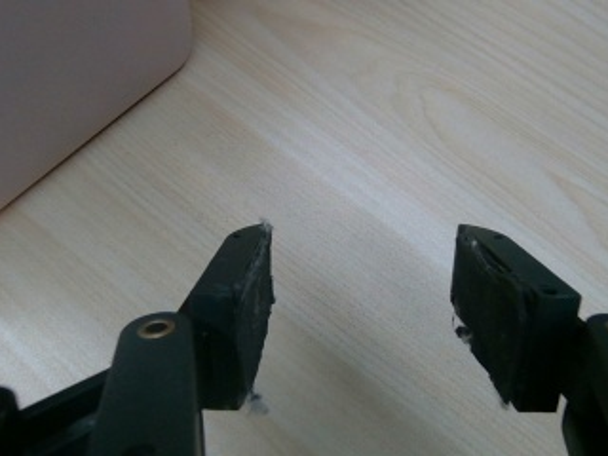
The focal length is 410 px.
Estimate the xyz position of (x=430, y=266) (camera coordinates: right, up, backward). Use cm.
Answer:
(4.9, -1.5, -15.8)

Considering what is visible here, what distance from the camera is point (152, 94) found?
17.7 centimetres

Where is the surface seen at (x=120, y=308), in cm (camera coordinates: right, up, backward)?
(-6.2, -2.8, -14.4)

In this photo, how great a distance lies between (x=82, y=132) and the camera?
0.158m

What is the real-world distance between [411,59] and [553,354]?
0.163 metres

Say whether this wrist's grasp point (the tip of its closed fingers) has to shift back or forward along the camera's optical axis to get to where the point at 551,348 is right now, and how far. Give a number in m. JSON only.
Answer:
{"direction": "back", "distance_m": 0.042}

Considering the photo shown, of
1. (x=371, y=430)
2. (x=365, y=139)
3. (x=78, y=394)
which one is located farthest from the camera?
(x=365, y=139)

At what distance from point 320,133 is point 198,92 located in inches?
2.18

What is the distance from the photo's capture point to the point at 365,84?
0.188 metres

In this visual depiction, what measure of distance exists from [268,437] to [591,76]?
22.5 centimetres

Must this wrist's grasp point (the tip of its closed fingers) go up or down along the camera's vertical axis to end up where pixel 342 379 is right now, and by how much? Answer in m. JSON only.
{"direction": "down", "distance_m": 0.045}

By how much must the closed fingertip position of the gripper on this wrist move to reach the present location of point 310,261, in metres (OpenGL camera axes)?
(-0.012, -0.006, -0.043)

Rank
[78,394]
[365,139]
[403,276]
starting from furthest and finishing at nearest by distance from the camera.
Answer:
[365,139], [403,276], [78,394]

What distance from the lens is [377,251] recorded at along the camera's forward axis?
0.520 feet

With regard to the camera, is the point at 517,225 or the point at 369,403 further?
the point at 517,225

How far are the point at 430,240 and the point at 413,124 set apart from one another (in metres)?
0.055

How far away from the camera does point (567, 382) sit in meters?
0.069

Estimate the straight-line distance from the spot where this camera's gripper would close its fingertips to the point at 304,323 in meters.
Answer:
0.047

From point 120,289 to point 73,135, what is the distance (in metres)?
0.060

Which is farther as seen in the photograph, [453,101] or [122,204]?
[453,101]

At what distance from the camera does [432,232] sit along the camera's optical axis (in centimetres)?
16.3

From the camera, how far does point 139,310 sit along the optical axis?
14.4cm

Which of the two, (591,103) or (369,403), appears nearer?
(369,403)

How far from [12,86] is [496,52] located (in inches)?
8.01

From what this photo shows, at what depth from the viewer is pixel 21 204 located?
0.511 feet

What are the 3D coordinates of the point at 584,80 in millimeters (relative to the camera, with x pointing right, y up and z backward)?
(142, 75, -200)

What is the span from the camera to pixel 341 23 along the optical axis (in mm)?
200
